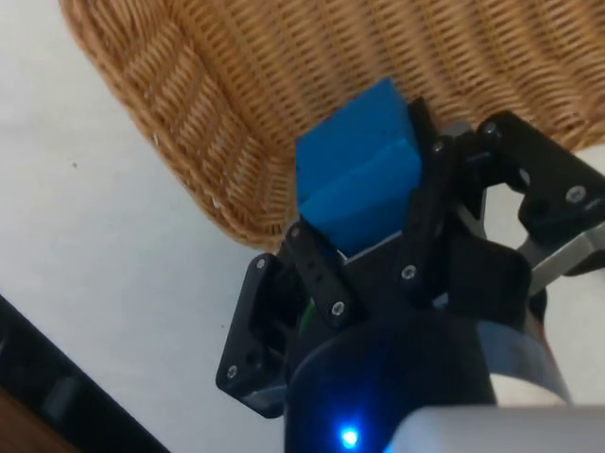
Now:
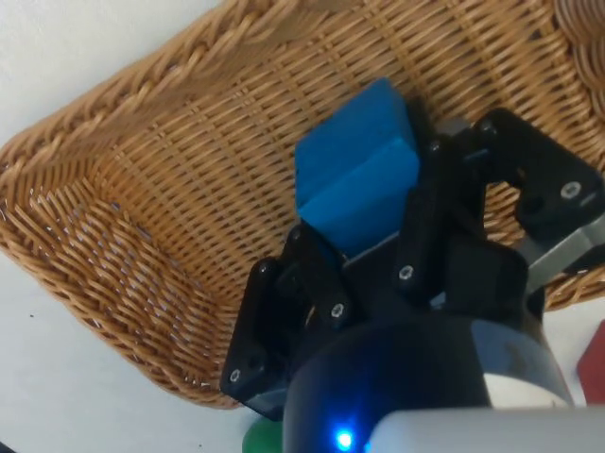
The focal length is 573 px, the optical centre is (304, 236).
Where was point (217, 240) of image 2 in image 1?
[279, 78]
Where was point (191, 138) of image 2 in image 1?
out of view
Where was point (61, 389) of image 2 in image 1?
[93, 253]
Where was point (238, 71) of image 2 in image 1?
out of view
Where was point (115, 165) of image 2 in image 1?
out of view
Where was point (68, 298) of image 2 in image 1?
[135, 110]
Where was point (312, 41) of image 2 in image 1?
out of view
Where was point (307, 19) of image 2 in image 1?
out of view
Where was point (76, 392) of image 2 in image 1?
[107, 257]
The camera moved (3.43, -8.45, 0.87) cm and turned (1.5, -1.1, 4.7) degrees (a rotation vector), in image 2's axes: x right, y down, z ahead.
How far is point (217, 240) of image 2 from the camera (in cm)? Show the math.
Match in image 1: (279, 78)
Lens distortion: small
With the camera's turn undone = (279, 78) rotated by (-1.5, 1.1, -4.7) degrees = (278, 96)
Parallax in y = 96 − 240 = -144 px
Pixels from centre = 96 − 236 = -140 px
Depth = (focal length × move down − pixels from centre × move ahead) / parallax = (573 × (-8.45) − (-140) × 0.87) / (-144) = (-4841.85 − (-121.8)) / (-144) = -4720.05 / (-144) = 32.8 cm
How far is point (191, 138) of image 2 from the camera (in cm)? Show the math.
Match in image 1: out of view, so can't triangulate
Depth ≈ 28.9 cm
